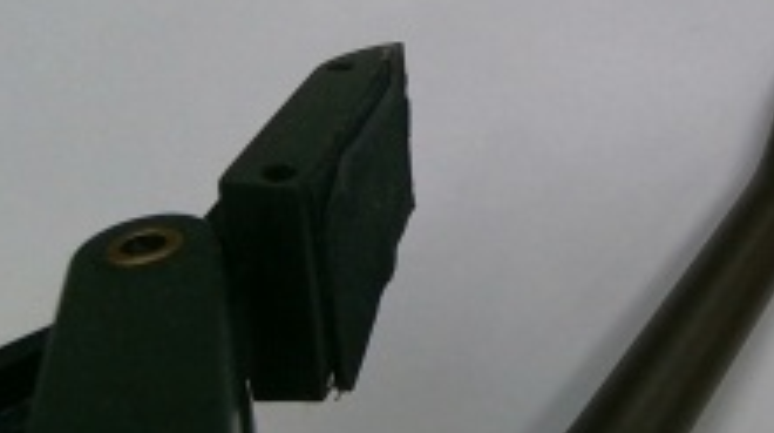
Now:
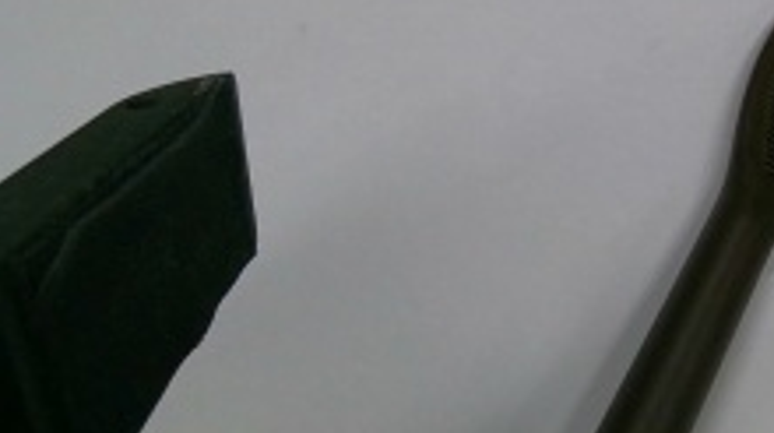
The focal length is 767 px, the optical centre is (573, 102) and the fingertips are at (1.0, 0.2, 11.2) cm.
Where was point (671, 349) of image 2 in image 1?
[682, 324]
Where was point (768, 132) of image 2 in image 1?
out of view
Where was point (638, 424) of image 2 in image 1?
[639, 398]
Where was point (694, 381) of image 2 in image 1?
[705, 365]
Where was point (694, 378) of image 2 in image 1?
[705, 361]
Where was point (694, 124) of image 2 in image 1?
[730, 111]
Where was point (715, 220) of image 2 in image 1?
[746, 201]
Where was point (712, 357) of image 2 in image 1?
[727, 342]
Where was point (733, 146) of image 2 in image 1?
[771, 134]
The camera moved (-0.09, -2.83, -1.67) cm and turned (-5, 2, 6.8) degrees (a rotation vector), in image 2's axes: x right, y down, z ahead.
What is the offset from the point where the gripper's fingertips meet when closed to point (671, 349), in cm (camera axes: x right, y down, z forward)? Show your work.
Same point in image 1: (682, 324)
Lens distortion: small
With the camera's turn undone = (682, 324) rotated by (5, -2, -6.8) degrees = (674, 240)
Shift in y = 240 − 349 = -109 px
Pixels from centre = 240 − 102 = 138 px
Depth = (focal length × move down − pixels from centre × move ahead) ÷ shift = (767 × (-2.83) − 138 × (-1.67)) ÷ (-109) = (-2170.61 − (-230.46)) ÷ (-109) = -1940.15 ÷ (-109) = 17.8 cm
Right of the camera = (x − centre x) × depth ÷ focal length = (671 − 573) × 17.8 ÷ 767 = 2.3 cm
Down from the camera = (y − centre y) × depth ÷ focal length = (349 − 102) × 17.8 ÷ 767 = 5.7 cm
Offset = (right, down, depth) − fingertips = (2.3, 5.7, 17.8) − (1.0, 0.2, 11.2) = (1.3, 5.5, 6.6) cm
Would closing now pinch that exact spot? no
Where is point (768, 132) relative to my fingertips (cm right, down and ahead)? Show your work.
Same point in image 1: out of view, so can't triangulate
Depth by eye ≈ 22.8 cm
Right of the camera = (x − centre x) × depth ÷ focal length = (768 − 573) × 22.8 ÷ 767 = 5.8 cm
Down from the camera = (y − centre y) × depth ÷ focal length = (132 − 102) × 22.8 ÷ 767 = 0.9 cm
Offset = (right, down, depth) − fingertips = (5.8, 0.9, 22.8) − (1.0, 0.2, 11.2) = (4.8, 0.7, 11.6) cm
Would closing now pinch that exact spot? no
